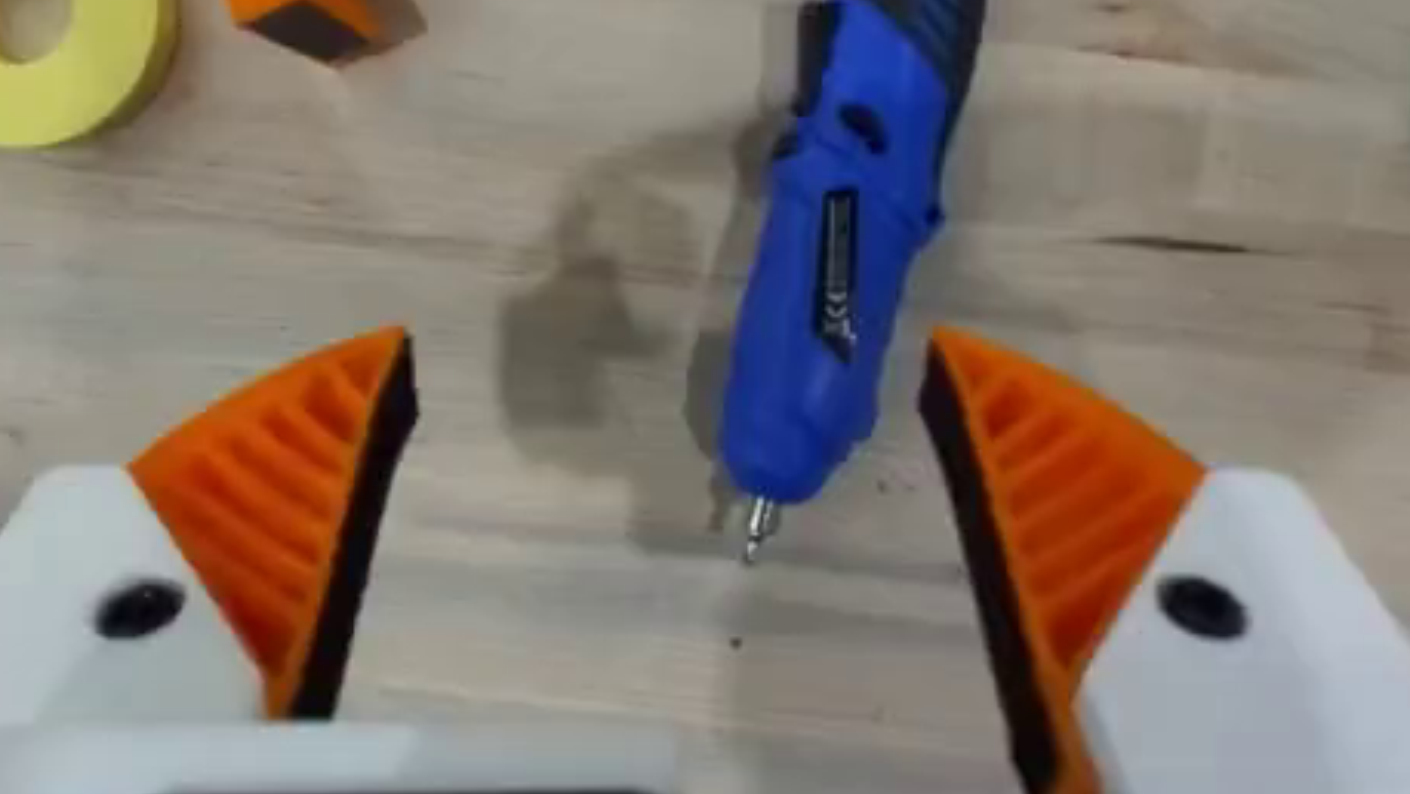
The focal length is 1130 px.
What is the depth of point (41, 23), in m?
0.361
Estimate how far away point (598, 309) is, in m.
0.373
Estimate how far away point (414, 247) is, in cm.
37.1
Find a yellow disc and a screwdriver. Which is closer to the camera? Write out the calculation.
Yellow disc: at (23, 1), depth ≈ 36.1 cm
Screwdriver: at (863, 180), depth ≈ 32.7 cm
Compare the depths: 32.7 < 36.1
Closer: screwdriver
